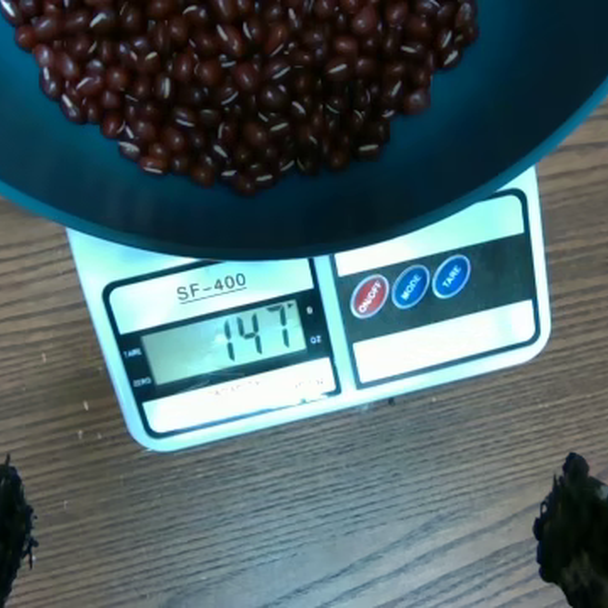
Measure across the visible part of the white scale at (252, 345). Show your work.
Actual size ≈ 15.2 cm
Opposite edges: (100, 343), (545, 283)
Size in pixels = √((545 − 100)² + (343 − 283)²) = 449 px
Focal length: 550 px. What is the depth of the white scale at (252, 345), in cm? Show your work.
Distance = focal length × actual size / size in pixels = 550 × 15.2 / 449 = 18.6 cm
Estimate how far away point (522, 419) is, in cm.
21.4
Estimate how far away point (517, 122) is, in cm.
11.7
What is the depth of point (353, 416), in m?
0.21
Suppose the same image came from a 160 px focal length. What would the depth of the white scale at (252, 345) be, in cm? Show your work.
Distance = focal length × actual size / size in pixels = 160 × 15.2 / 449 = 5.4 cm
